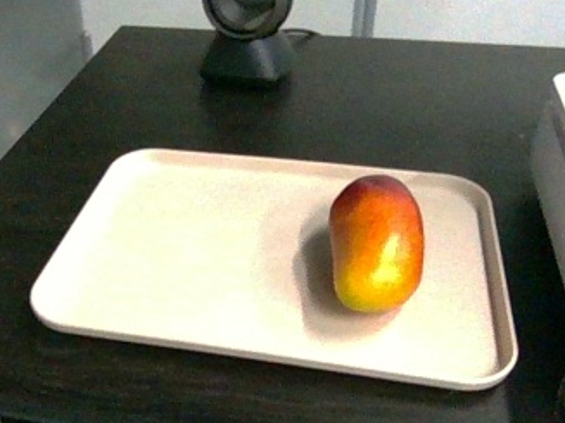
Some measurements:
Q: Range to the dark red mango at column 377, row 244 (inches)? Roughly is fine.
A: 17 inches
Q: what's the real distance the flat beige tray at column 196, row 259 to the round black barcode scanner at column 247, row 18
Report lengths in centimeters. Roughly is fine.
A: 32 centimeters
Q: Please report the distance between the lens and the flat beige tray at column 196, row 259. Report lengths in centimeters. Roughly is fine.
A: 49 centimeters
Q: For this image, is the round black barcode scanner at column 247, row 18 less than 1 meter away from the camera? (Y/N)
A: Y
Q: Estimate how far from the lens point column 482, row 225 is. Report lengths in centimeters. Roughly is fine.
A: 53 centimeters
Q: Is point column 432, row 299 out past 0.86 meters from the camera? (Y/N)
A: N
